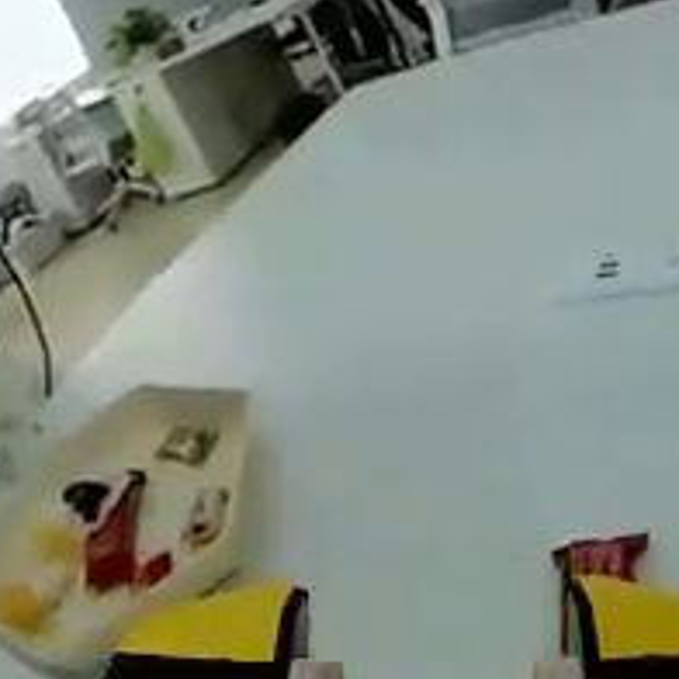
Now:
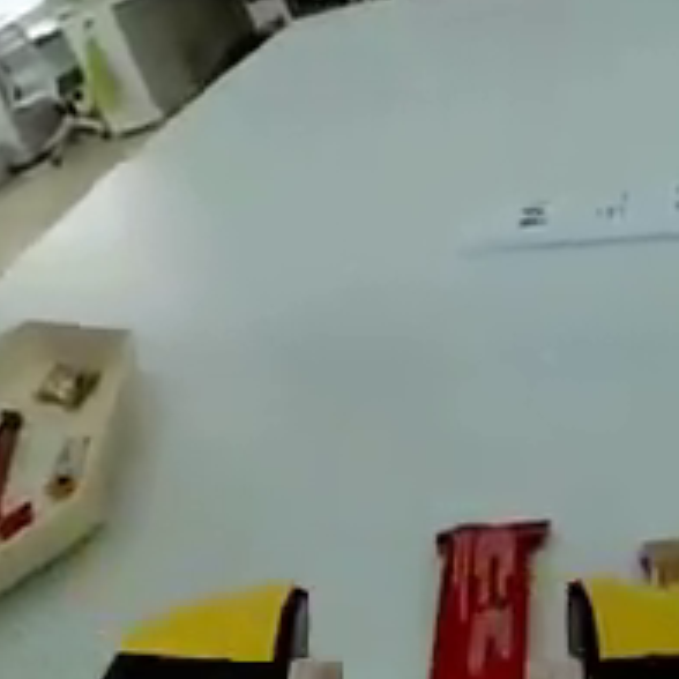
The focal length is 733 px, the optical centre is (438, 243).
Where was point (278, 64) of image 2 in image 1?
[343, 131]
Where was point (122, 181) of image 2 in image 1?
[208, 250]
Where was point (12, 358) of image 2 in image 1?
[128, 420]
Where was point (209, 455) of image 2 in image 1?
[332, 498]
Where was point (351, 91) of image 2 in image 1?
[421, 156]
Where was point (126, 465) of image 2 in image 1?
[254, 514]
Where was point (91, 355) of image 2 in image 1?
[209, 415]
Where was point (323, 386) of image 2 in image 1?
[433, 431]
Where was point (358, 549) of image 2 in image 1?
[480, 568]
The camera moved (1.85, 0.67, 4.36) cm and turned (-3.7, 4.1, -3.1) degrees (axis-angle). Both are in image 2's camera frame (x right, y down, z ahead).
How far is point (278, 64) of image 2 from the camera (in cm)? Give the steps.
Same point in image 1: (343, 131)
Lens distortion: too large to triangulate
Depth by eye: about 84.9 cm
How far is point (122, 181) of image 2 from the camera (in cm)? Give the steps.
Same point in image 1: (208, 250)
Lens distortion: too large to triangulate
Depth by eye: about 67.9 cm
